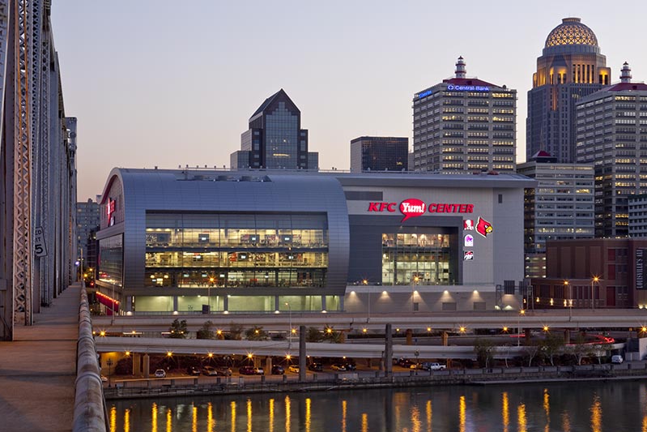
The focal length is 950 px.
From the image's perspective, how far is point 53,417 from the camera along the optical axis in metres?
13.9

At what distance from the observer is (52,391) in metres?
16.9

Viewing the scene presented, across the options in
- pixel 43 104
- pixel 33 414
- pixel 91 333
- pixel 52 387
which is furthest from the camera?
pixel 43 104

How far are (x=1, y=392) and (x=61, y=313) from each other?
3705cm

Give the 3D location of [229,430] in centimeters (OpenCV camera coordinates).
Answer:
(-718, 1641, 7251)

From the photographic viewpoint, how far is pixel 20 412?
14490 mm

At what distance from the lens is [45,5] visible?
2615 inches

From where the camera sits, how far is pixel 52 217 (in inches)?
2892

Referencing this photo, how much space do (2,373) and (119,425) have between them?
183 ft

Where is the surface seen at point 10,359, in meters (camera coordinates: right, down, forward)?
(-7.66, 3.51, 23.21)

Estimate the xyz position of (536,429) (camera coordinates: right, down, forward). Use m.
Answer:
(17.04, 17.10, 76.00)

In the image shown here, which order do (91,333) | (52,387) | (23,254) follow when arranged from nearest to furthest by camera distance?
(52,387) < (91,333) < (23,254)

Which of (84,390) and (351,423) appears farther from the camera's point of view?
(351,423)

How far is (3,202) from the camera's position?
32.0 metres

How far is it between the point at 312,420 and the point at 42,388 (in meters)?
62.0

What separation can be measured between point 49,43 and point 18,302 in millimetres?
36054

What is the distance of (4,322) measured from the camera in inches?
1161

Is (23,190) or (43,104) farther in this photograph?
(43,104)

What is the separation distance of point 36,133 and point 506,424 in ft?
151

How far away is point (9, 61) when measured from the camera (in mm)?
33362

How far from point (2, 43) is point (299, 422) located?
5857 cm

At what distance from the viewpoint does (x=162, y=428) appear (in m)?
72.9

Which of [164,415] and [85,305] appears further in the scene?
[164,415]
